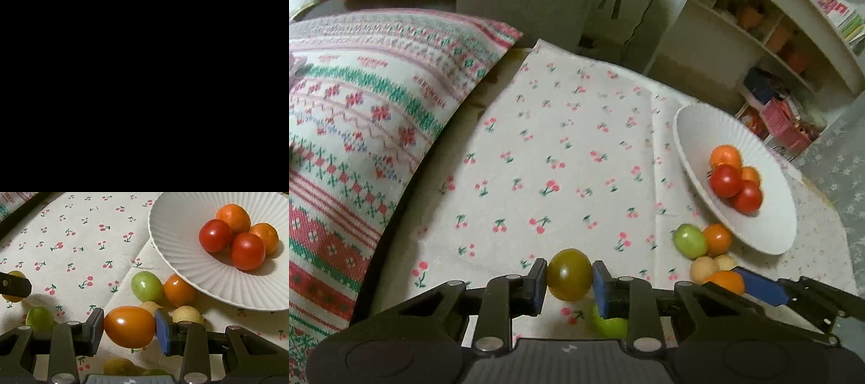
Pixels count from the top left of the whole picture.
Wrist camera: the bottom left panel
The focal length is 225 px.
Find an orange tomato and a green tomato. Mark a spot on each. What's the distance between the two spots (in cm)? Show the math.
Orange tomato: at (130, 326), depth ≈ 13.0 cm
Green tomato: at (146, 286), depth ≈ 20.4 cm
Difference across the image ≈ 2.2 cm
Depth difference = 20.4 − 13.0 = 7.4 cm
Total distance = √(difference across the image² + depth difference²) = √(2.2² + 7.4²) = 7.7 cm
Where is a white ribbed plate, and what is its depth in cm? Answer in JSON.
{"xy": [175, 213], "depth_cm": 25.6}
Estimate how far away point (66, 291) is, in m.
0.23
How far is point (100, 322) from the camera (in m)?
0.12
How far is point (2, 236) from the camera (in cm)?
31.0
